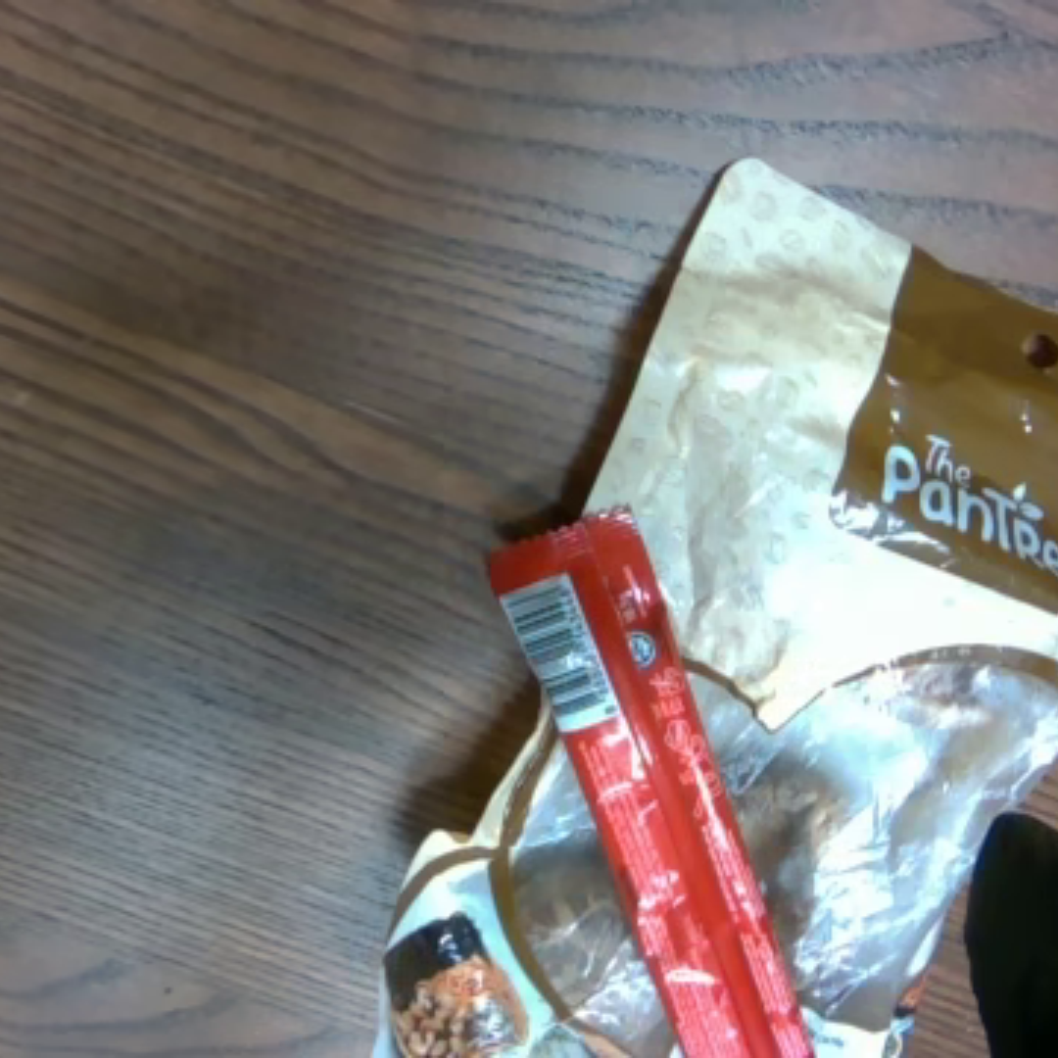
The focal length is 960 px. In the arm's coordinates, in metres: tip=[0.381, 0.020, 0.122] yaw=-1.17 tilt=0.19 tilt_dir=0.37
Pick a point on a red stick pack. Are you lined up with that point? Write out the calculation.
Red stick pack: at (577, 589)
Going straight down, the gripper lands at: (441, 534)
Gap right in the image ≈ 0.029 m
Gap up in the image ≈ -0.007 m
Image right, in the arm's axes = (cos(yaw), sin(yaw)) = (cos(-1.17), sin(-1.17)) = (0.390, -0.921)
Image up, in the arm's axes = (-sin(yaw), cos(yaw)) = (0.921, 0.390)
Move = gap right × image right + gap up × image up = 0.029 × (0.390, -0.921) + (-0.007) × (0.921, 0.390) = (0.005, -0.029) m
Goal = tip + move = (0.381, 0.020) + (0.005, -0.029) = (0.386, -0.009) m
Distance to move = √(0.005² + (-0.029)²) = 0.029 m
Lined up (within 0.02 m)? 0.029 ≥ 0.02, so no
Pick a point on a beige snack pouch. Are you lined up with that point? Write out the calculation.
Beige snack pouch: at (968, 515)
Going straight down, the gripper lands at: (441, 534)
Gap right in the image ≈ 0.107 m
Gap up in the image ≈ 0.011 m
Image right, in the arm's axes = (cos(yaw), sin(yaw)) = (cos(-1.17), sin(-1.17)) = (0.390, -0.921)
Image up, in the arm's axes = (-sin(yaw), cos(yaw)) = (0.921, 0.390)
Move = gap right × image right + gap up × image up = 0.107 × (0.390, -0.921) + 0.011 × (0.921, 0.390) = (0.052, -0.094) m
Goal = tip + move = (0.381, 0.020) + (0.052, -0.094) = (0.433, -0.074) m
Distance to move = √(0.052² + (-0.094)²) = 0.107 m
Lined up (within 0.02 m)? 0.107 ≥ 0.02, so no
